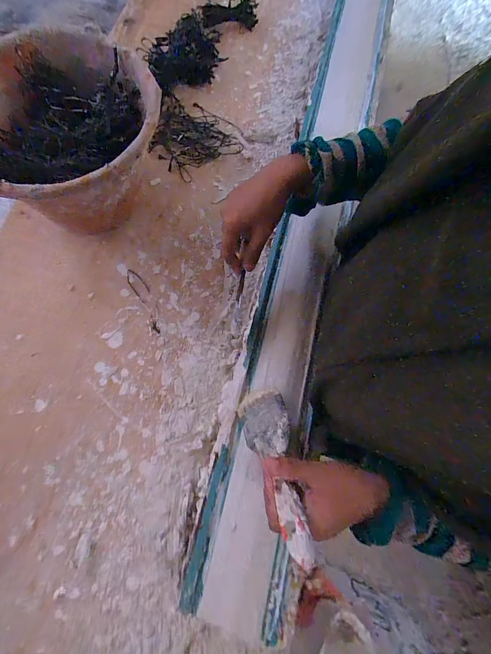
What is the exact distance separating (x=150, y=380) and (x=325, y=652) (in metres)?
0.699

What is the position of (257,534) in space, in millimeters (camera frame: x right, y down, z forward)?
(6, 234, 417)

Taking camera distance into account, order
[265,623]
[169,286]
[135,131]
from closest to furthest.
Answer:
[135,131], [265,623], [169,286]

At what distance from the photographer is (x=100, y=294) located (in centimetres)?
48.7

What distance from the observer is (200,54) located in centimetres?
55.5

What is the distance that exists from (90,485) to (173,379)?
17.8cm

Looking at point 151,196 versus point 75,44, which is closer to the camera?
point 75,44

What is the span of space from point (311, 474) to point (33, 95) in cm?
59.1

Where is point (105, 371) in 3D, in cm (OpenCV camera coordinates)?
(-21.9, 6.4, 46.6)

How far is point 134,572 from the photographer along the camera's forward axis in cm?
44.0

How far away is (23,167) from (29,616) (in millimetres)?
565

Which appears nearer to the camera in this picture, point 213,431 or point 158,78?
point 213,431

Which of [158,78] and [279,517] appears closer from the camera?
[279,517]

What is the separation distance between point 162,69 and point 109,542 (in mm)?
811

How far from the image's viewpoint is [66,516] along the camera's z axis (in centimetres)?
43.5

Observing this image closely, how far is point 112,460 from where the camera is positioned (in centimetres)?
45.1

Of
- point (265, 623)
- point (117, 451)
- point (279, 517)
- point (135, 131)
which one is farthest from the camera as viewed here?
point (117, 451)

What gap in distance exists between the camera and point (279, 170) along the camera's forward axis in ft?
1.097

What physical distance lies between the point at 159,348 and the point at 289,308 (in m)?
0.207

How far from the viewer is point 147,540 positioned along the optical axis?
443 millimetres

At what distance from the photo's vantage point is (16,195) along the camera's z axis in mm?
304

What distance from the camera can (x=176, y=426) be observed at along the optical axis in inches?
18.64

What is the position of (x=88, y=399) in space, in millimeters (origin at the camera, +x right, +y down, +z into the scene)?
(-238, 103, 457)
